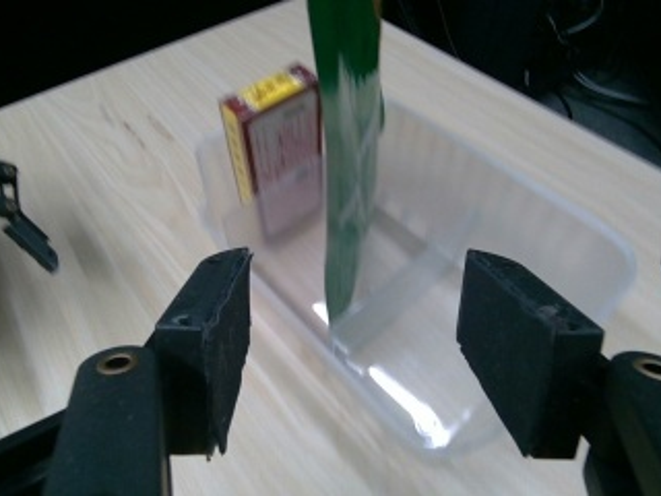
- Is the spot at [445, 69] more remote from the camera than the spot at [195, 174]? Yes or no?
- Yes.
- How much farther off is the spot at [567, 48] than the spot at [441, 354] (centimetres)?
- The spot at [567, 48] is farther from the camera than the spot at [441, 354] by 112.5 centimeters.
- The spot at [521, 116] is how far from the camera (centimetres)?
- Relative to the camera, the spot at [521, 116] sits at a depth of 44.3 centimeters.
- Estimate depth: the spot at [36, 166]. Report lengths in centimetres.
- From the lens, the spot at [36, 166] is about 40.9 centimeters away.
